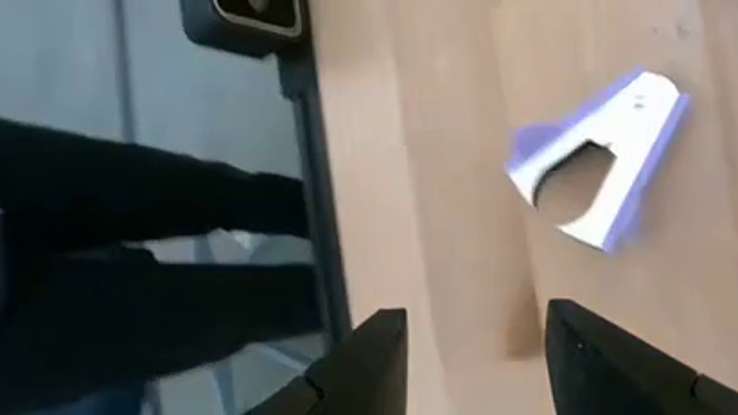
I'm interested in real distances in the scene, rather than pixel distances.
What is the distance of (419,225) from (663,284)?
0.10 meters

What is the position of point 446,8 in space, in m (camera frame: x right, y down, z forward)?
(0.031, -0.078, 0.229)

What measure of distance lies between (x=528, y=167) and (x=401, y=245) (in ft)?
0.26

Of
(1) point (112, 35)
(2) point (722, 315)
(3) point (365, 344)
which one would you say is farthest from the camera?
(1) point (112, 35)

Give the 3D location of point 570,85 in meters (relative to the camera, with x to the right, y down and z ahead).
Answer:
(0.069, -0.042, 0.196)

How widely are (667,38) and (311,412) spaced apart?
0.17 meters

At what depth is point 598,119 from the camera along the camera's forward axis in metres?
0.17

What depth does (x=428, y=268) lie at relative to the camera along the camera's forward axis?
9.28 inches

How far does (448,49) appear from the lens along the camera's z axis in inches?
9.01

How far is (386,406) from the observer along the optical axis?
7.8 centimetres

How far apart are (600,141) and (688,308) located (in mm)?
59

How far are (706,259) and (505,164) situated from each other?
7.5cm

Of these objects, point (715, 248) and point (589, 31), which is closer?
point (715, 248)

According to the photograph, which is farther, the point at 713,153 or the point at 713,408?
the point at 713,153

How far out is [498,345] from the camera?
0.21 meters

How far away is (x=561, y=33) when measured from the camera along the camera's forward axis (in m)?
0.20

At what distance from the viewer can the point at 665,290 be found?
0.577 ft

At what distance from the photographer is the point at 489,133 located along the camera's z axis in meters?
0.22

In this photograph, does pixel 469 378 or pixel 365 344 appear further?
pixel 469 378

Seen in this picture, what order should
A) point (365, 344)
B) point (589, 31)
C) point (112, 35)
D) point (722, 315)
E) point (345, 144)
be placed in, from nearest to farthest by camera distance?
1. point (365, 344)
2. point (722, 315)
3. point (589, 31)
4. point (345, 144)
5. point (112, 35)

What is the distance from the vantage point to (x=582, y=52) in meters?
0.19

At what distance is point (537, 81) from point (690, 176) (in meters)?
0.06

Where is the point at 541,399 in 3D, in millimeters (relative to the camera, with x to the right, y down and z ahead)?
(62, 69, 204)
